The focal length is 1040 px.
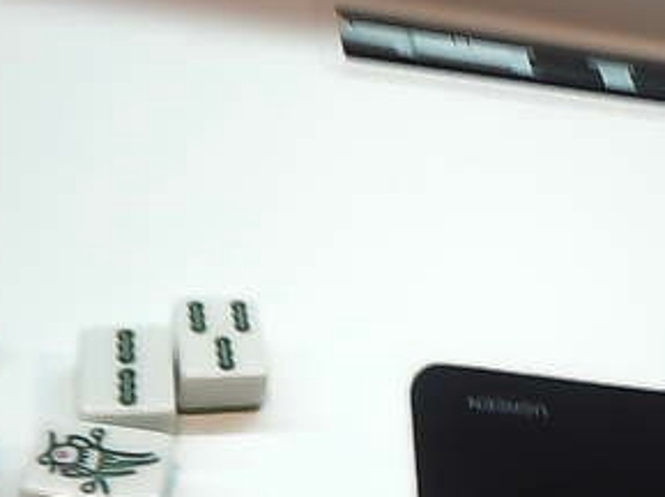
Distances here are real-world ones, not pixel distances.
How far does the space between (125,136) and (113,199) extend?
4.9 centimetres

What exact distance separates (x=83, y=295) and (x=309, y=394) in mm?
103

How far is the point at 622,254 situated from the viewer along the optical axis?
547mm

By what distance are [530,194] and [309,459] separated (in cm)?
23.1

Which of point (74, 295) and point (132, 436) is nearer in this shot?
point (132, 436)

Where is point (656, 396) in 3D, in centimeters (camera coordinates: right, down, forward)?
(14.9, 6.9, 46.7)

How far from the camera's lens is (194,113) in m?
0.569

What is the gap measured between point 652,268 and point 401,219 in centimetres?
13.8

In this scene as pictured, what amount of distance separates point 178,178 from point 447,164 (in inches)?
5.80

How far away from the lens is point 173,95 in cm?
57.8

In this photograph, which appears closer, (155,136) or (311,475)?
(311,475)

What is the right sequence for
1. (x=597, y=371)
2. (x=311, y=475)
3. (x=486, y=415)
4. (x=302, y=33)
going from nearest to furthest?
(x=311, y=475) < (x=486, y=415) < (x=597, y=371) < (x=302, y=33)

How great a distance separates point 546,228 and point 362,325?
0.137m

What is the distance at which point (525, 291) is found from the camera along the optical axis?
51.1 centimetres

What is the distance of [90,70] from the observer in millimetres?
582

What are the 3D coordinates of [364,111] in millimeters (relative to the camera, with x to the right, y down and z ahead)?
(18, -78, 602)

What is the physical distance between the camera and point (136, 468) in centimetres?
37.1

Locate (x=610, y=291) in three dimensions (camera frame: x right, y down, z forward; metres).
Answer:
(0.142, 0.022, 0.523)

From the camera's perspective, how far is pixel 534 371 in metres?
0.468

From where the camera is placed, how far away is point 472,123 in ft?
2.022

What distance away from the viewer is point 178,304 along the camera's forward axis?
43.1 centimetres

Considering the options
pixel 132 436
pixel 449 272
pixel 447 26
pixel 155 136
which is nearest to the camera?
pixel 132 436

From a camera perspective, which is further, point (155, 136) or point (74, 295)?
point (155, 136)
